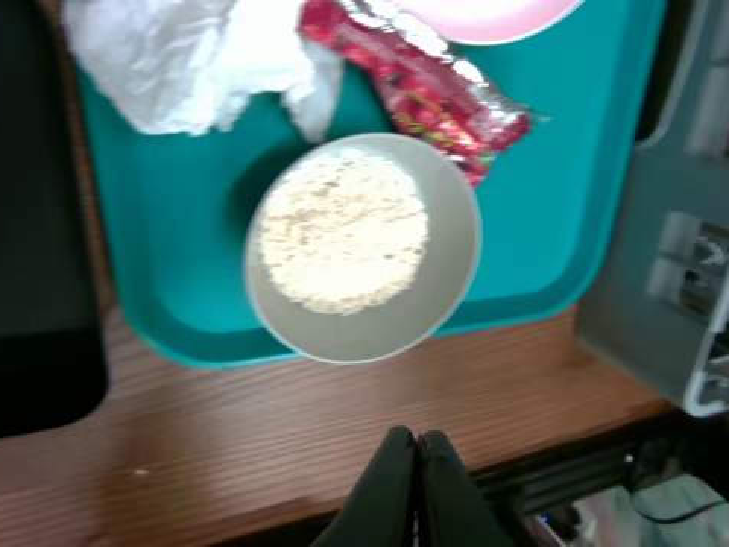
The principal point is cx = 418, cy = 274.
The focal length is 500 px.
Give the position of the red wrapper in the camera frame (x forward, y left, z up), in cm.
Answer: [25.2, -1.6, 8.6]
